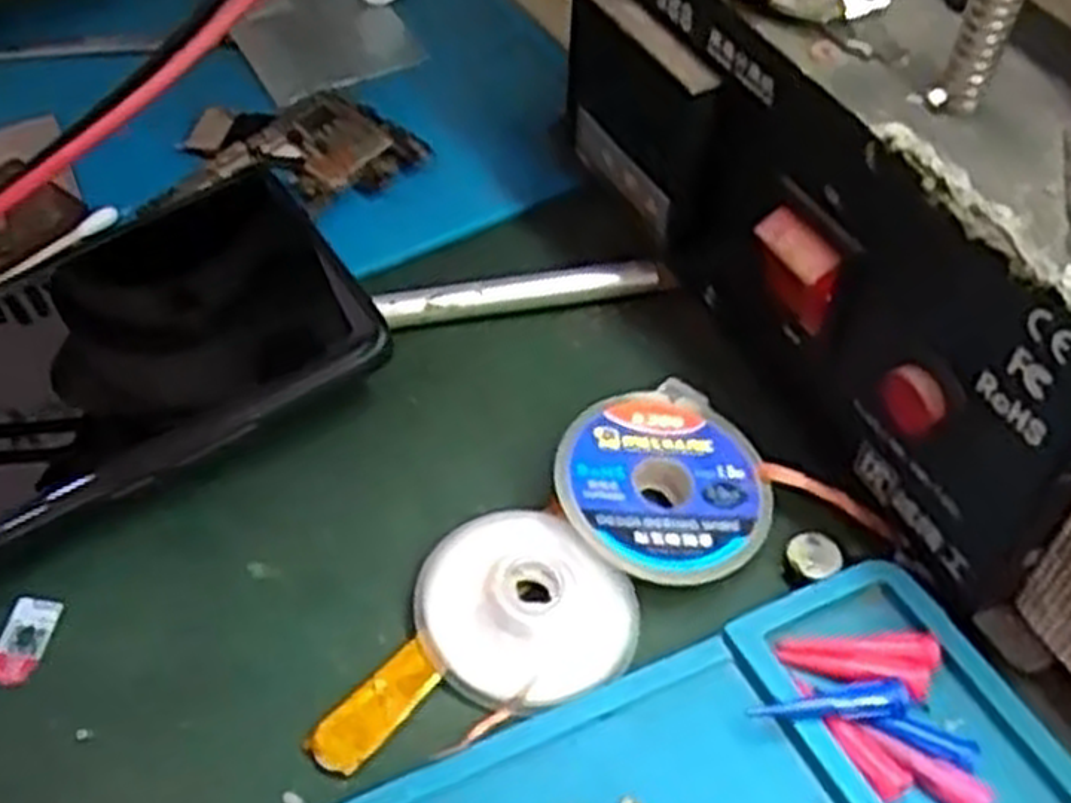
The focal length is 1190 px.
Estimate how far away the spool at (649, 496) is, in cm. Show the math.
Endpoints: (553, 485), (771, 486)
True size ≈ 4.7 cm
Apparent size = √((771 - 553)² + (486 - 485)²) = 218 px
Depth = focal length · true size / apparent size = 1190 · 4.7 / 218 = 25.7 cm
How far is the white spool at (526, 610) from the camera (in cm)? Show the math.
Endpoints: (412, 610), (639, 610)
True size ≈ 4.7 cm
Apparent size = 639 - 412 = 227 px
Depth = focal length · true size / apparent size = 1190 · 4.7 / 227 = 24.6 cm
